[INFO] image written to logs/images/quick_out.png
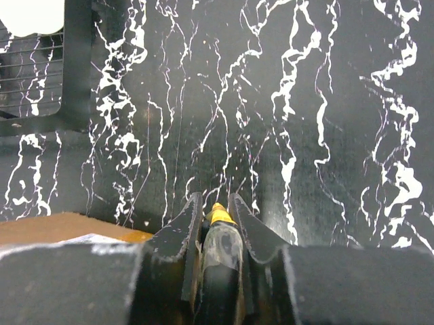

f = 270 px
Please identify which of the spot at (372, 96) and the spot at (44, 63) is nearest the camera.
The spot at (372, 96).
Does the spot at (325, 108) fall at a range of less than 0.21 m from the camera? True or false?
False.
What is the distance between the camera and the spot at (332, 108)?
Roughly 0.300 m.
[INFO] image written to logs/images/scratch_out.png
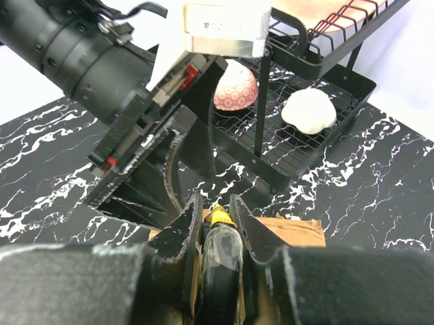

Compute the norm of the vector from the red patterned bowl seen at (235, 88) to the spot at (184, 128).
Roughly 0.383 m.
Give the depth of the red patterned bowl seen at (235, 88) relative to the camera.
Roughly 0.491 m.
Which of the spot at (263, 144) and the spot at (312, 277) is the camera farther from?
The spot at (263, 144).
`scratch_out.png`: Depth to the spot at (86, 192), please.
Roughly 0.450 m.
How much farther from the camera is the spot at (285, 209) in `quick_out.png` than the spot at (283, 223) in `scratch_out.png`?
0.063 m.
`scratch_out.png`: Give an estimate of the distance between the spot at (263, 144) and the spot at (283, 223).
Roughly 0.290 m.
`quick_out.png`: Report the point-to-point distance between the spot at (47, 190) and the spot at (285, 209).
Roughly 0.281 m.
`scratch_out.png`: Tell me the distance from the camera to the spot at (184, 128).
Roughly 0.133 m.
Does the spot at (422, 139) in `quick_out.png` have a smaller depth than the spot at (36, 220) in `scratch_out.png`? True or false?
True.
